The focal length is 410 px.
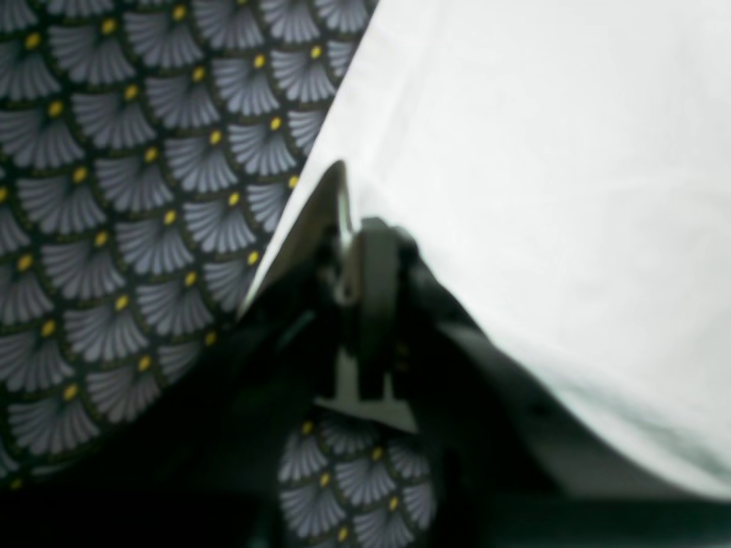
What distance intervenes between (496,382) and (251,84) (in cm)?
17.4

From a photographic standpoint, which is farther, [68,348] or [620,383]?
[620,383]

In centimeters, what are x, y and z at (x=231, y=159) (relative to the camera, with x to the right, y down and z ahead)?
(-6.0, -5.1, 18.4)

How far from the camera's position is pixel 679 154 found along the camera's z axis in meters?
0.262

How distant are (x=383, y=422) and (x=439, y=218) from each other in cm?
10.7

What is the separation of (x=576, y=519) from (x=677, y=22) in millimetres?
340

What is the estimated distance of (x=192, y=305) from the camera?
0.179m

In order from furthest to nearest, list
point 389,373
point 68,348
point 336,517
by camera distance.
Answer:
point 336,517
point 68,348
point 389,373

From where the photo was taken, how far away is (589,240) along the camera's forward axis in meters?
0.241

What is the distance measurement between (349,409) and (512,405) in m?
0.148

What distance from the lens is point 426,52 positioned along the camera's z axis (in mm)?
213

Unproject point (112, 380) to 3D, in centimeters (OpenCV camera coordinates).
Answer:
(-10.5, 4.4, 16.8)

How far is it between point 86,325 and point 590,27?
30.4cm

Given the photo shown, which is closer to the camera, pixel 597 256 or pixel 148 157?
pixel 148 157

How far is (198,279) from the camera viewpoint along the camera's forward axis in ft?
0.589

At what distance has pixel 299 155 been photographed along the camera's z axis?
0.195 m

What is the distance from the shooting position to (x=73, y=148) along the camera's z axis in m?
0.165

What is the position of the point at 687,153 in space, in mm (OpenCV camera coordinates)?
(204, -77, 265)

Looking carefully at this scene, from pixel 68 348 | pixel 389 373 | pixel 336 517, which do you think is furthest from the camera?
pixel 336 517

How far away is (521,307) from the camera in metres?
0.226

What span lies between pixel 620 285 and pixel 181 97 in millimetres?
256

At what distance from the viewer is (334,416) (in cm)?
19.8

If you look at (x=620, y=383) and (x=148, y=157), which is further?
(x=620, y=383)
